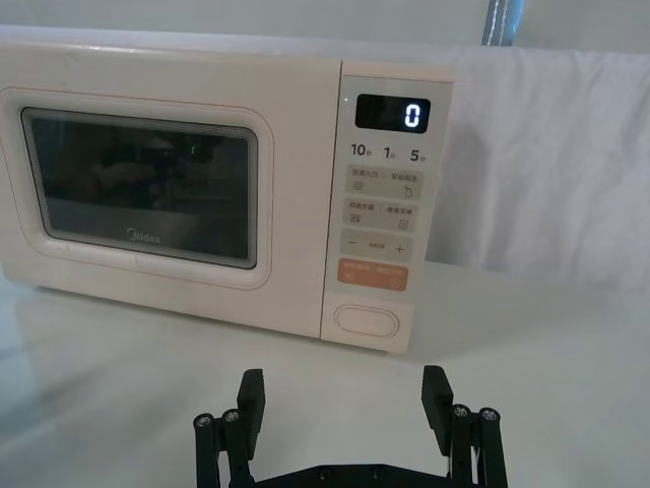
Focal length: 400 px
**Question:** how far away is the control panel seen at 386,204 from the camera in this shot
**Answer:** 31.3 cm

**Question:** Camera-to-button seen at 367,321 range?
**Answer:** 35.5 cm

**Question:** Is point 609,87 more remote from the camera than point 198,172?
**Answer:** Yes

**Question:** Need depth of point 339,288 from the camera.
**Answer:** 34.8 cm

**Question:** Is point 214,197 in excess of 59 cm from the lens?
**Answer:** No

